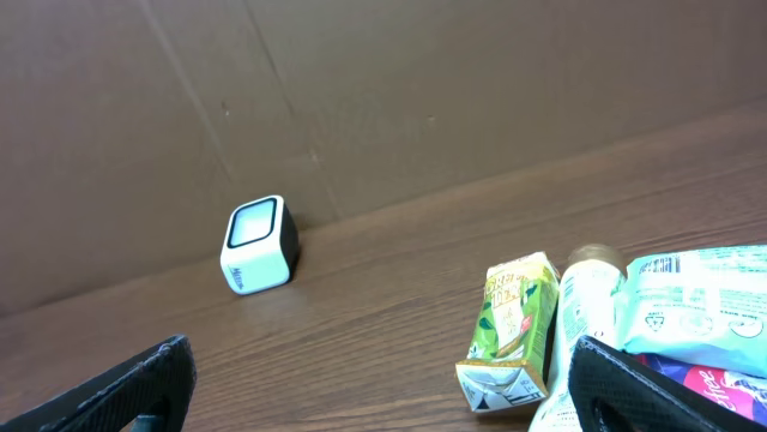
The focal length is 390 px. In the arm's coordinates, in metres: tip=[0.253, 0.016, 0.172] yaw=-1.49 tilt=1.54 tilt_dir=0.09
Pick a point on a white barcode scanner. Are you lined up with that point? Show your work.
White barcode scanner: at (259, 251)
Where the gripper would land if lowered vertically: below the picture
Gap right in the picture ≈ -0.214 m
Gap up in the picture ≈ 0.364 m
Picture right, in the arm's axes = (cos(yaw), sin(yaw)) = (cos(-1.49), sin(-1.49)) = (0.081, -0.997)
Picture up, in the arm's axes = (-sin(yaw), cos(yaw)) = (0.997, 0.081)
Move = gap right × picture right + gap up × picture up = -0.214 × (0.081, -0.997) + 0.364 × (0.997, 0.081) = (0.346, 0.243) m
Target = tip + move = (0.253, 0.016) + (0.346, 0.243) = (0.599, 0.259) m
Distance to move = √(0.346² + 0.243²) = 0.423 m
Lined up (within 0.02 m)? 0.423 ≥ 0.02, so no
